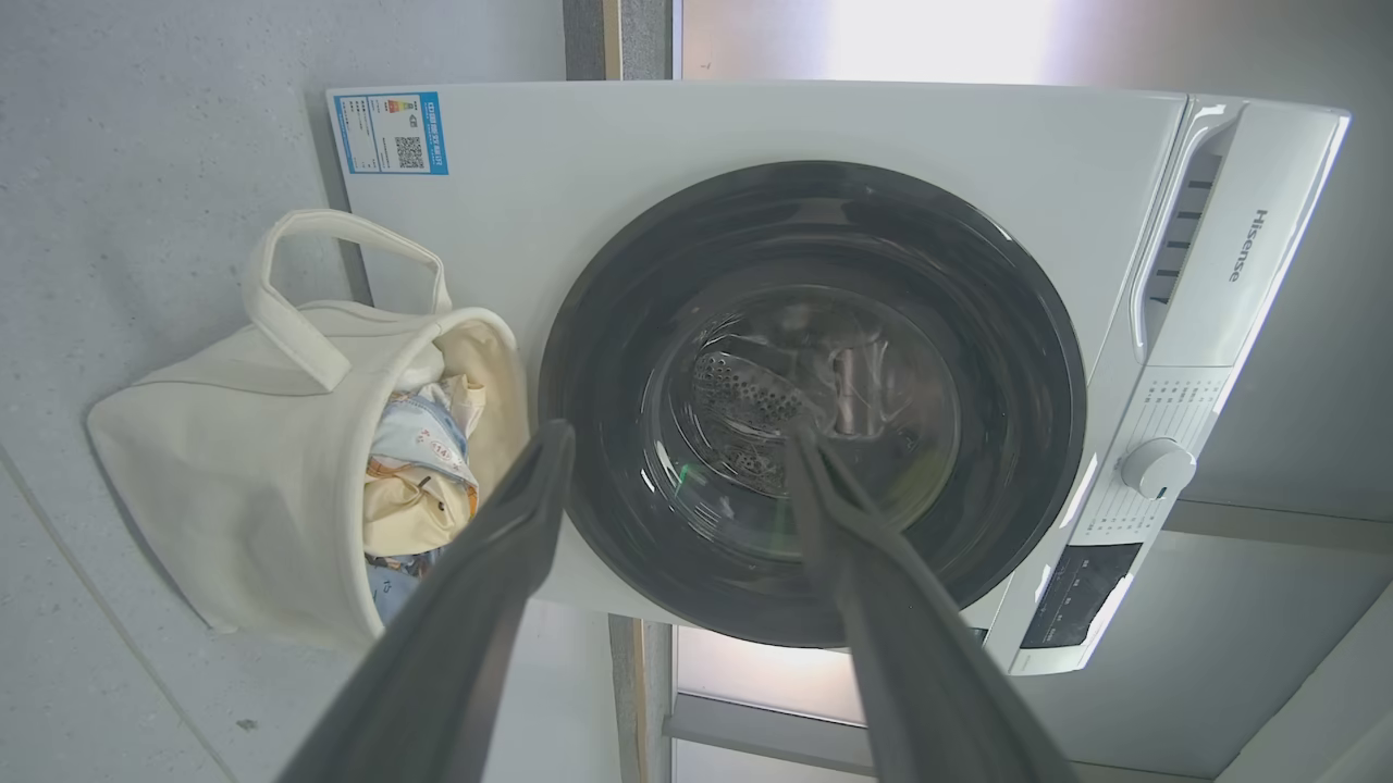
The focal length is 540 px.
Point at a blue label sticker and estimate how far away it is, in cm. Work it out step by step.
Location: (389, 123)
Opposite edges: (390, 93), (392, 173)
Span in the image = sqrt((392 - 390)**2 + (173 - 93)**2) = 80 px
Physical span ~ 6.7 cm
Distance = focal length * physical span / span in the image = 540 * 6.7 / 80 = 45.2 cm
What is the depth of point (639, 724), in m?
1.80
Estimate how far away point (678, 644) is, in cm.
197.2
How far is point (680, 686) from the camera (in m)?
2.06
